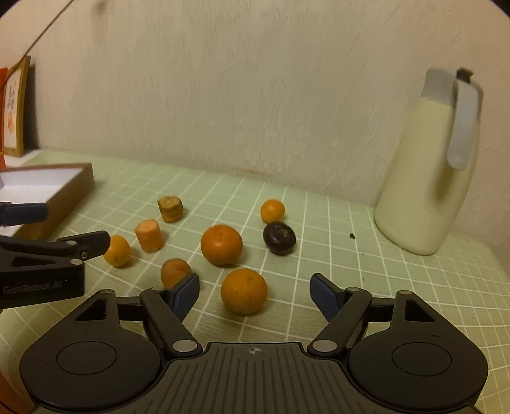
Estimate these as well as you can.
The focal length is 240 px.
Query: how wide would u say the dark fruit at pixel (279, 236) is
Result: The breadth of the dark fruit at pixel (279, 236) is about 35 millimeters.
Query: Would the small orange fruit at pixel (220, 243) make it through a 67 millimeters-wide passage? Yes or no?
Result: yes
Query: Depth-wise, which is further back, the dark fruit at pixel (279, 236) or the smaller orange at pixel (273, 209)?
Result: Comparing the dark fruit at pixel (279, 236) with the smaller orange at pixel (273, 209), the object at greater depth is the smaller orange.
